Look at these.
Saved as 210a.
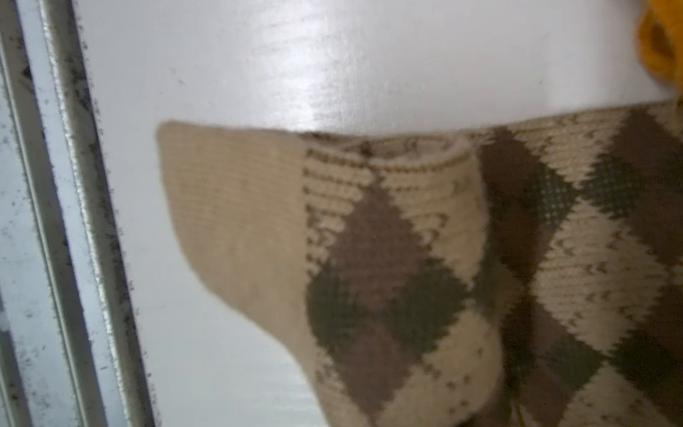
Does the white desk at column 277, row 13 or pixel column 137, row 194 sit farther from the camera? Pixel column 137, row 194 is further away.
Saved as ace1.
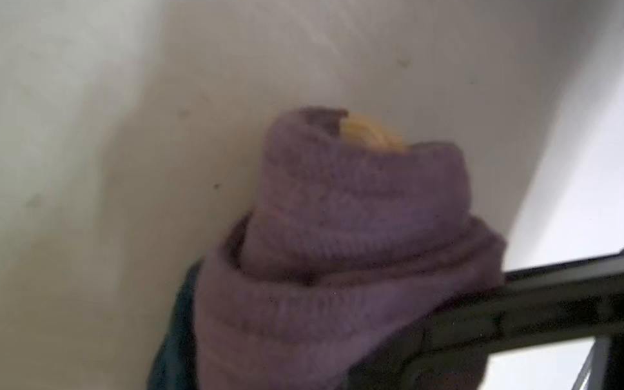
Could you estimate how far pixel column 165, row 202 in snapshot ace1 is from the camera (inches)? I'd estimate 3.2 in.
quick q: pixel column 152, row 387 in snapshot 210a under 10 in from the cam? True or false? True
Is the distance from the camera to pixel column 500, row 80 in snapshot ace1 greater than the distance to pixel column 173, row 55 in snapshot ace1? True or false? True
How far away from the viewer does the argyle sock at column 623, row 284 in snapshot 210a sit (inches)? The depth is 3.2 in.
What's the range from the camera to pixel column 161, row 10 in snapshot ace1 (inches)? It's about 2.9 in away.
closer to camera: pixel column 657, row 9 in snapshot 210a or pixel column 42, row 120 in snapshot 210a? The nearer one is pixel column 657, row 9 in snapshot 210a.
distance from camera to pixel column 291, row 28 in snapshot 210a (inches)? I'd say 4.3 in.
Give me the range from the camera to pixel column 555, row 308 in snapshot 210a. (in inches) Its depth is about 3.6 in.
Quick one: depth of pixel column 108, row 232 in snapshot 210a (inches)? 5.5 in.
